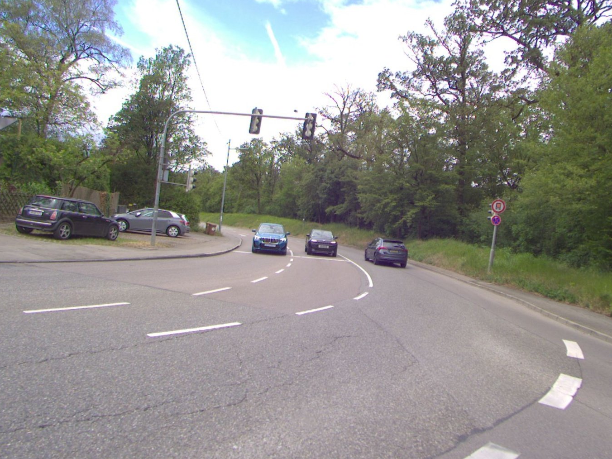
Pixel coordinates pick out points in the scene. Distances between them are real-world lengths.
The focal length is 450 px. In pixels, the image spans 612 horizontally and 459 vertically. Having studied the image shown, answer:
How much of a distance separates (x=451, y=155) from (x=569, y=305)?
91.1 feet

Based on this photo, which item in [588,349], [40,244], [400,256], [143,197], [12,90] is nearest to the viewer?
[588,349]

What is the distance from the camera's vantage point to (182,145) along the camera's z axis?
128ft

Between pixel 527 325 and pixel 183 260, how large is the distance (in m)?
11.2

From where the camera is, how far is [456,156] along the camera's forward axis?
42.2m

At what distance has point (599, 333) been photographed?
347 inches

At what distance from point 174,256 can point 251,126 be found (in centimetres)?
567

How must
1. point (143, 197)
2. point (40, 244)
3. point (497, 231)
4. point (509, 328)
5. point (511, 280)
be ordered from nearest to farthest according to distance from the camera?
point (509, 328) < point (40, 244) < point (511, 280) < point (497, 231) < point (143, 197)

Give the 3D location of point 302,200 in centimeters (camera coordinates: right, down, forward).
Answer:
(-45, -418, 6803)

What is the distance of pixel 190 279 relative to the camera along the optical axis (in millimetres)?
11205

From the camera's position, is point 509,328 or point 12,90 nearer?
point 509,328

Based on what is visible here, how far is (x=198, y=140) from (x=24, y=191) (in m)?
22.0

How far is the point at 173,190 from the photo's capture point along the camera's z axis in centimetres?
3750

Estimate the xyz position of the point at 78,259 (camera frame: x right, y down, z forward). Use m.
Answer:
(-6.10, 0.78, 12.63)

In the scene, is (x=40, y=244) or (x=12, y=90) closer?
(x=40, y=244)

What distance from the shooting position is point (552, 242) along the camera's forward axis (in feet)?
78.5

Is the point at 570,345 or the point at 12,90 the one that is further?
the point at 12,90

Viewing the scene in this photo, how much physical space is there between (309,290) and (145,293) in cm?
415

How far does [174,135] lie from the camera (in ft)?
128

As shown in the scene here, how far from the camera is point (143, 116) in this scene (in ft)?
119

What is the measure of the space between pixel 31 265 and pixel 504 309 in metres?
11.8

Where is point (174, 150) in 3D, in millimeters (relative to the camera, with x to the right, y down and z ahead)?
(-10562, -6150, 37561)

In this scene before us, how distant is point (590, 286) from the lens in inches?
509
